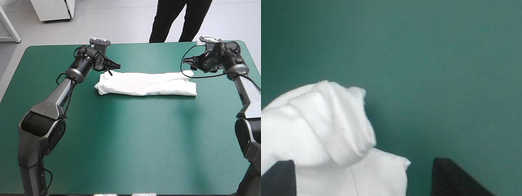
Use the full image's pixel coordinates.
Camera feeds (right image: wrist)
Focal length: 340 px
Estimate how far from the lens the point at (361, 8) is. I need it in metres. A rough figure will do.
0.25 m or so.
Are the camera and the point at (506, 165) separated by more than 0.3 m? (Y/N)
N.
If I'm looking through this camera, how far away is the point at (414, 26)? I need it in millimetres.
Estimated at 248 mm.
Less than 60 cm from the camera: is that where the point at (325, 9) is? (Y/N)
Y.
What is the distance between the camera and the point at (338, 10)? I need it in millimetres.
Approximately 252 mm.
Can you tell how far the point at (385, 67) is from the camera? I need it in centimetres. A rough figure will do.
Roughly 25 cm from the viewpoint.
